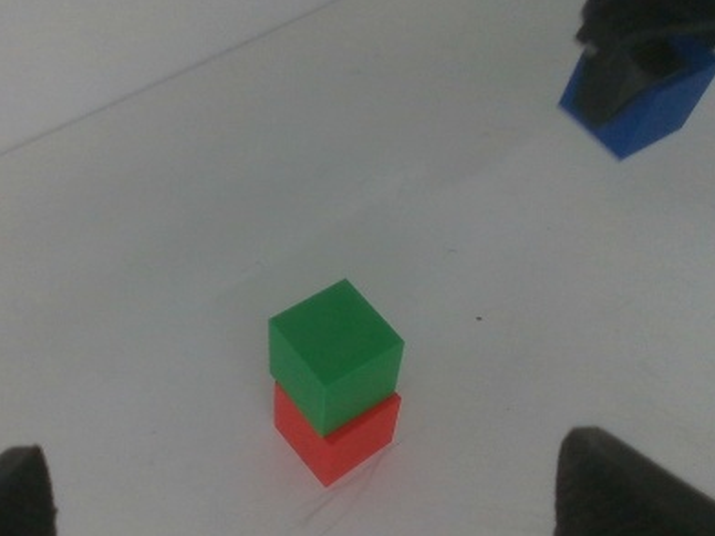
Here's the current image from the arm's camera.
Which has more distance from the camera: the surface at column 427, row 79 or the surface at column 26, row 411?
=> the surface at column 427, row 79
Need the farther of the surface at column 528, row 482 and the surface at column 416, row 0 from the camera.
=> the surface at column 416, row 0
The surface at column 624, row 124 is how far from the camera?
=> 41.9 centimetres
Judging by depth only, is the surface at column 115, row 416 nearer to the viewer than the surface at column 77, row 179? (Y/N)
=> Y
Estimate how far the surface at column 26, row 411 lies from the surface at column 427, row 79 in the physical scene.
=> 42.7 centimetres
